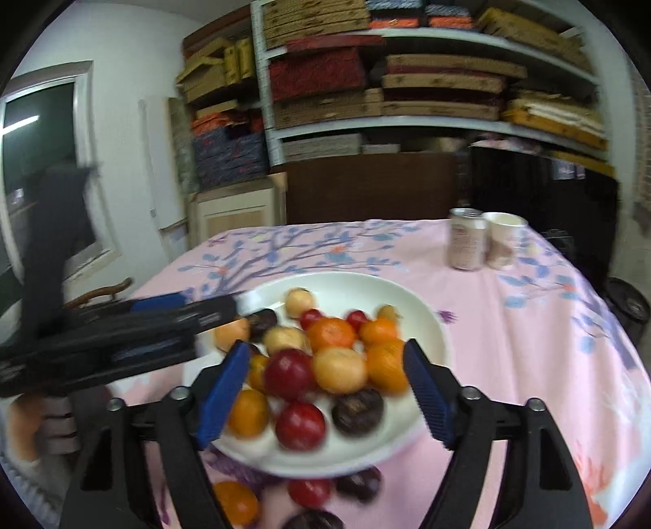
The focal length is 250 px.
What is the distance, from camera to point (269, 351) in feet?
0.741

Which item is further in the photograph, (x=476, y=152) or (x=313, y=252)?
(x=476, y=152)

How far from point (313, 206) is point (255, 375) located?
1.067 m

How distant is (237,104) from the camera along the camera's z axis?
1233 millimetres

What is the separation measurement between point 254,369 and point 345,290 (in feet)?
0.545

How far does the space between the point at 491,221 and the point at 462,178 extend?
2.547 ft

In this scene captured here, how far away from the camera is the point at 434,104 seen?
82.7 centimetres

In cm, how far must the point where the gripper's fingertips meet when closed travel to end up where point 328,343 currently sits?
9.5

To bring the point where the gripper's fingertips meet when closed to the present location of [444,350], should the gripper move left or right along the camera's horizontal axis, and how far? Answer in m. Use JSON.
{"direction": "right", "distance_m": 0.101}

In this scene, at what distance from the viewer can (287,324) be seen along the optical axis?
0.298 metres

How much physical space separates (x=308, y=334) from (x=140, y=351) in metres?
0.169

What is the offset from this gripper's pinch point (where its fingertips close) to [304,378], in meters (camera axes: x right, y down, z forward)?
(-0.017, 0.035, 0.039)

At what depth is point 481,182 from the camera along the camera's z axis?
2.753 feet

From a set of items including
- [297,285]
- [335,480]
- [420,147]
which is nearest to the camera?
[335,480]

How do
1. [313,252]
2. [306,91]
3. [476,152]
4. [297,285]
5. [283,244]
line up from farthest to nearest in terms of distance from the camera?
[306,91] > [476,152] > [283,244] > [313,252] > [297,285]

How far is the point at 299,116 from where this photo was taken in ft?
3.292

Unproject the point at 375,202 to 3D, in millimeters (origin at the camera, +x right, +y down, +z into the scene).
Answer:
(219, -346, 1093)

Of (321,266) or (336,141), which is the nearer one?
(321,266)

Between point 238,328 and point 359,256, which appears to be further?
point 359,256

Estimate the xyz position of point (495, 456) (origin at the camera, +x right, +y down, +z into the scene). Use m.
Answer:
(0.131, 0.138, 0.123)

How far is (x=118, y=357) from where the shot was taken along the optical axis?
0.072 meters

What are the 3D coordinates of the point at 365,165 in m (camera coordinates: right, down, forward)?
(0.173, -0.506, 1.044)

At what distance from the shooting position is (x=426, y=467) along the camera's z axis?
137mm

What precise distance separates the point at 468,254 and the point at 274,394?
0.341 metres

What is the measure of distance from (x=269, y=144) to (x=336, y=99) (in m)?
0.419

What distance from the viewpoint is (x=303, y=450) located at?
5.89 inches

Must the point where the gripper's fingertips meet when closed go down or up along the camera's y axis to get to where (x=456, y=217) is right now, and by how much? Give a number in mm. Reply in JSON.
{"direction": "up", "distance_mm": 130}
